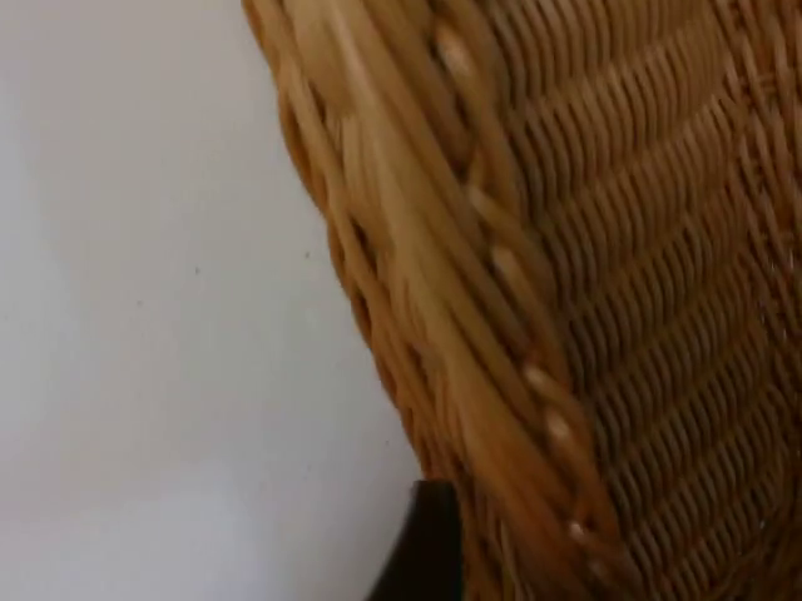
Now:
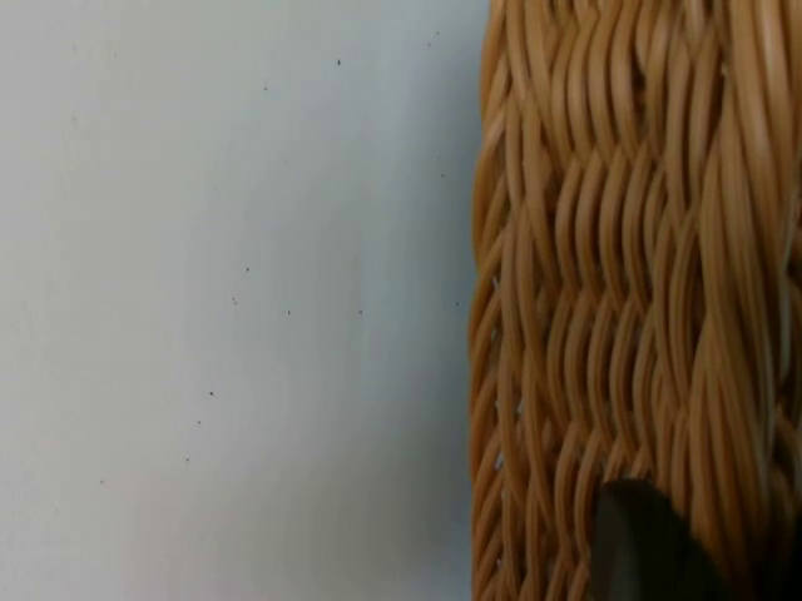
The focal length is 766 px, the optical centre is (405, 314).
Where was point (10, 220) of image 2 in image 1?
out of view
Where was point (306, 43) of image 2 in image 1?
out of view
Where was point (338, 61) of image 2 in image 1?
out of view
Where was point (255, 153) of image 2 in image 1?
out of view
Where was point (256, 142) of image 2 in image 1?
out of view
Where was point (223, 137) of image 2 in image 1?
out of view
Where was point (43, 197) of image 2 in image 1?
out of view
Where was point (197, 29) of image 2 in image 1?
out of view
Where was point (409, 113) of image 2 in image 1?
out of view
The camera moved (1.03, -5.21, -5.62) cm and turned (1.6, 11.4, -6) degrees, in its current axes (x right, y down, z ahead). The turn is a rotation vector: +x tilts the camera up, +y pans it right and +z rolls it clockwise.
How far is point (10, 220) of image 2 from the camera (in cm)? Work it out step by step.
Match in image 1: out of view, so can't triangulate
Depth ≈ 16.3 cm
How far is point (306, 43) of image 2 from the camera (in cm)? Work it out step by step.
Match in image 1: out of view, so can't triangulate
Depth ≈ 20.6 cm
